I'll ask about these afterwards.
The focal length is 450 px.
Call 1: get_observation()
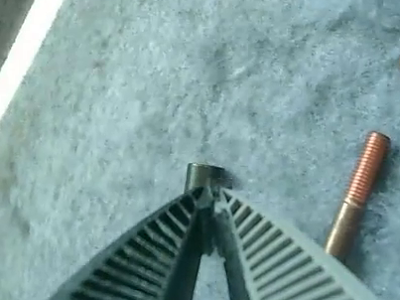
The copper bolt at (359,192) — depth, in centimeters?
Roughly 16.9 cm from the viewpoint.
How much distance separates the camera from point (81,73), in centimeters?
The depth is 30.4 cm.
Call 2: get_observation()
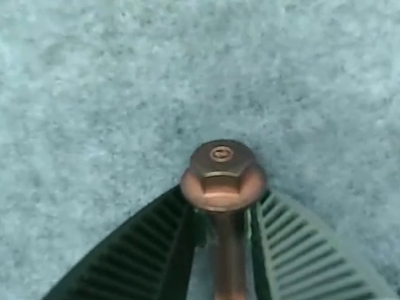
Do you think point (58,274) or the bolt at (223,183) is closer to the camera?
That would be the bolt at (223,183).
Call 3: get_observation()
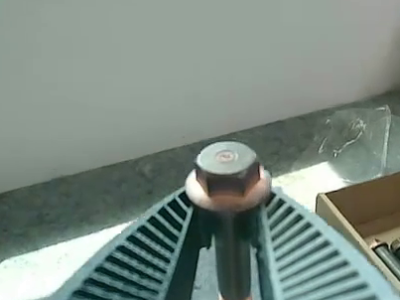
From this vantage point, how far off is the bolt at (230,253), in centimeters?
Roughly 11.5 cm from the viewpoint.
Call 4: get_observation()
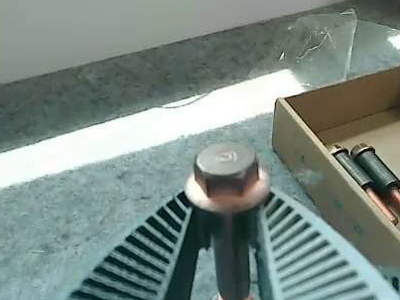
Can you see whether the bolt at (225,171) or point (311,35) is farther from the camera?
Point (311,35), by depth.
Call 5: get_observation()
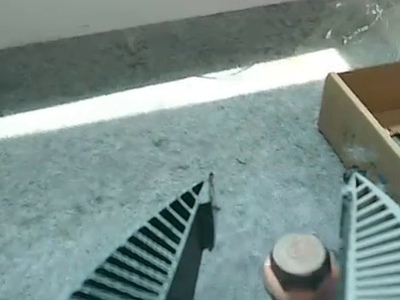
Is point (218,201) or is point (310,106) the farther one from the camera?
Point (310,106) is further away.
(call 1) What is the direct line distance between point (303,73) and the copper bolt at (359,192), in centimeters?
They're about 6.1 cm apart.
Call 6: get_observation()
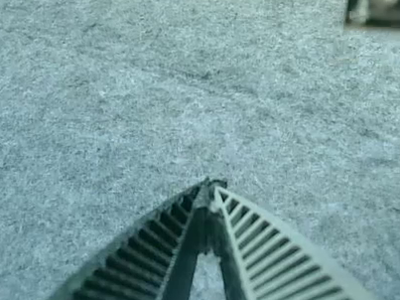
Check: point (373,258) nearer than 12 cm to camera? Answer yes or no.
No
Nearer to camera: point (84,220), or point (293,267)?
The closer one is point (293,267).
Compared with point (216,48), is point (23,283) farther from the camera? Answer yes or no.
No
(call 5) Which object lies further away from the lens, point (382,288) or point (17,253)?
Point (17,253) is further.
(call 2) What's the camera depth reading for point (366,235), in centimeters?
About 11.7 cm.
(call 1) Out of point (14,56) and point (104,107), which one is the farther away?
That's point (14,56).
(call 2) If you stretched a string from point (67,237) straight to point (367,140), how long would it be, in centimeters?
Around 8.1 cm, point to point.
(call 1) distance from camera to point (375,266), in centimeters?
About 16.8 cm from the camera.
